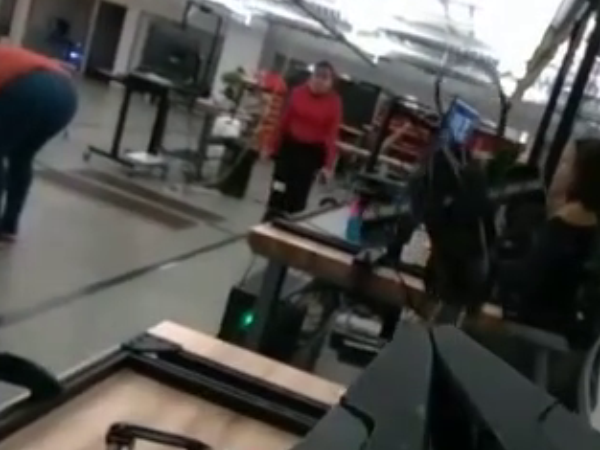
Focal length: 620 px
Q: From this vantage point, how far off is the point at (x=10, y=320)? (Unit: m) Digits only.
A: 2.778
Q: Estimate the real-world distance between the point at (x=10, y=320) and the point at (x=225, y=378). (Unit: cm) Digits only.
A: 224.4
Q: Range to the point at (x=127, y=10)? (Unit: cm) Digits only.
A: 568.0
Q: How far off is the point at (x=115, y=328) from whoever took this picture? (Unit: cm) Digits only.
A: 294.0
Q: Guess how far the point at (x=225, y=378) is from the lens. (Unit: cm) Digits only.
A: 84.0
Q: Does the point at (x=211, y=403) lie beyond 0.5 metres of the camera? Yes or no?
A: yes
